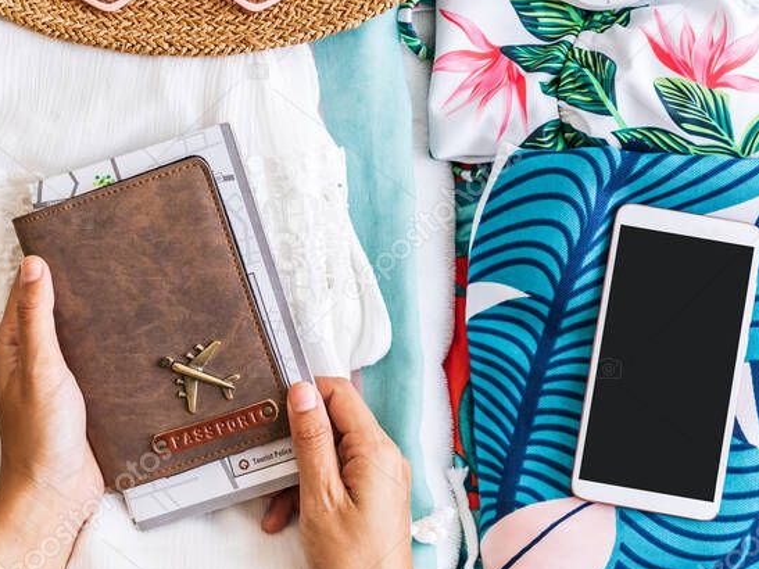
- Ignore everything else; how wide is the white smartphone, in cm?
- The span of the white smartphone from edge to edge is 7.2 centimetres.
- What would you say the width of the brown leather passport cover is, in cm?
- The breadth of the brown leather passport cover is about 9.2 centimetres.
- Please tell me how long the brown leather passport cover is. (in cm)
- The real-world length of the brown leather passport cover comes to approximately 14.0 centimetres.
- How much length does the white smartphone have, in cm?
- The real-world length of the white smartphone comes to approximately 14.8 centimetres.
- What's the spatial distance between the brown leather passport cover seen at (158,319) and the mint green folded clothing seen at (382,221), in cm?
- The distance from the brown leather passport cover seen at (158,319) to the mint green folded clothing seen at (382,221) is 12.1 centimetres.
